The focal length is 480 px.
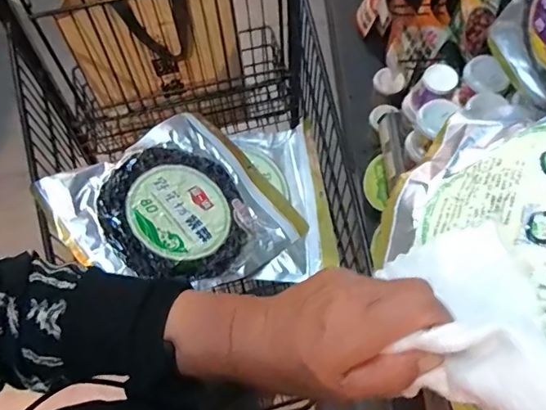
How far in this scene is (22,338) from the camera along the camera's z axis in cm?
33.4

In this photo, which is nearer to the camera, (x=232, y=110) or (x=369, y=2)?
(x=232, y=110)

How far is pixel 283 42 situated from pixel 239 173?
0.891 feet

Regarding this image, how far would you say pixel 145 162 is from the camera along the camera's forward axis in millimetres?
677

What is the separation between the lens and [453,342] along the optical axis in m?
0.270

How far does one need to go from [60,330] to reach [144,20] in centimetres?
61.4

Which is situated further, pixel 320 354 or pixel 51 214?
pixel 51 214

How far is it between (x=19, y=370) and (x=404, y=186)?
326 millimetres

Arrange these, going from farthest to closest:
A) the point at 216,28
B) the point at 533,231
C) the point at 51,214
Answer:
1. the point at 216,28
2. the point at 51,214
3. the point at 533,231

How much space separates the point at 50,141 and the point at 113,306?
480 millimetres

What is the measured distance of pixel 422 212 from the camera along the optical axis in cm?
37.5

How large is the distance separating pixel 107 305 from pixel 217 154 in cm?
44.0

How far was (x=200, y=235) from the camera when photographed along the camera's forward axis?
65.7 centimetres

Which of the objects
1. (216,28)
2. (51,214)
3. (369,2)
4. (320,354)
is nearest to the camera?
(320,354)

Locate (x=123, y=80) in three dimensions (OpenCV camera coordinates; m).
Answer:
(-0.282, -0.234, 0.903)

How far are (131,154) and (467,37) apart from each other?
2.771 feet

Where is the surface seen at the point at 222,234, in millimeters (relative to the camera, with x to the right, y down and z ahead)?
(-70, 41, 672)

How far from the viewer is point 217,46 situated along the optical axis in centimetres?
86.2

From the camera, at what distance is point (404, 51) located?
1406 mm

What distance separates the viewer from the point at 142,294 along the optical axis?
338 millimetres

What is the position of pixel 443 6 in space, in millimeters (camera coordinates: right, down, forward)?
(469, -547, 1325)

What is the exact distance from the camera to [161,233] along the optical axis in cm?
63.5

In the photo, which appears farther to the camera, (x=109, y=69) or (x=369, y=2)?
(x=369, y=2)
